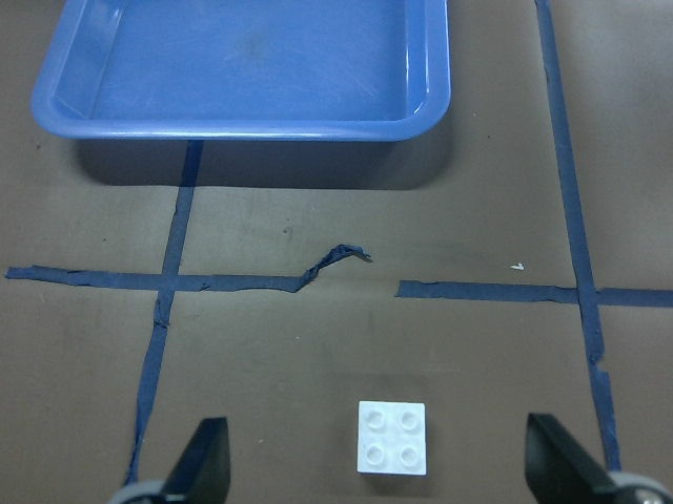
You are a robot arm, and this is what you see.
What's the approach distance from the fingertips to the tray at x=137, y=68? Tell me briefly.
About 8.2 inches along the axis.
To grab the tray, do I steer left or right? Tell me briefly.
Left, I think.
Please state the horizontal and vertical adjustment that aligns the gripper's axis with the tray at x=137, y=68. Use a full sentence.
It's 6.3 inches to the left and 6.8 inches up in the gripper's frame.
